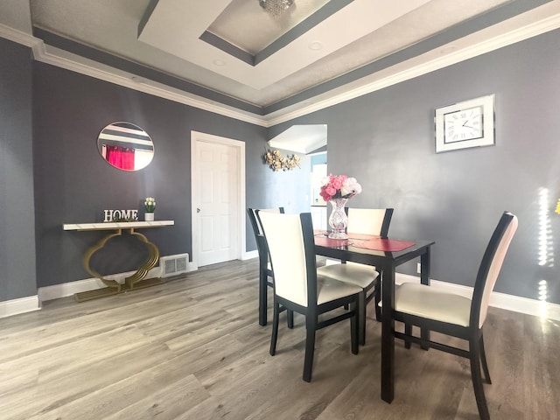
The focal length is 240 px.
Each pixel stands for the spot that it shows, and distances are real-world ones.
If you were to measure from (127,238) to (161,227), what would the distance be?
44 centimetres

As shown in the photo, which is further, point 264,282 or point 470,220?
point 470,220

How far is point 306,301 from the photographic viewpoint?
4.78 feet

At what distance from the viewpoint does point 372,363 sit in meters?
1.57

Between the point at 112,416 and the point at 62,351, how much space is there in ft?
2.98

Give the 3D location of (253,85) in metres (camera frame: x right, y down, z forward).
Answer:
(-0.37, -1.71, 3.24)

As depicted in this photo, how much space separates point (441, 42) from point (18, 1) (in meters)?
3.74

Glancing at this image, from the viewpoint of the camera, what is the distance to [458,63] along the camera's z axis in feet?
8.42

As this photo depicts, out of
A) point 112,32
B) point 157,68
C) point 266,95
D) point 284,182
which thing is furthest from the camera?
point 284,182

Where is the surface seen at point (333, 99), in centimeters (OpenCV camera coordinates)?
(83, -171, 364)

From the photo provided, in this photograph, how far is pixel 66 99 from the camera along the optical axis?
2.70m

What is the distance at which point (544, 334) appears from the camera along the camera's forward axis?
1869 millimetres

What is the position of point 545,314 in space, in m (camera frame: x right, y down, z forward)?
(2.43, 0.95, 2.15)

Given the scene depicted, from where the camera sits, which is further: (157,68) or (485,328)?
(157,68)

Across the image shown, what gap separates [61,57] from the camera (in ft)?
8.54

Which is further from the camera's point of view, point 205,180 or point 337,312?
point 205,180

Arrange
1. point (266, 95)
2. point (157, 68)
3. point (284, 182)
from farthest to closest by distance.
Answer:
point (284, 182) → point (266, 95) → point (157, 68)

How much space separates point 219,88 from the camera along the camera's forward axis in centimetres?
361

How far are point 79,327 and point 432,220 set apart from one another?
3723 millimetres

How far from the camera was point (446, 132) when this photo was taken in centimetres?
266

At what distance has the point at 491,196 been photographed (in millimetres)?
2424

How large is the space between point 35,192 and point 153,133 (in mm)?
1462

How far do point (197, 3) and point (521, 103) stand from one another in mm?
3059
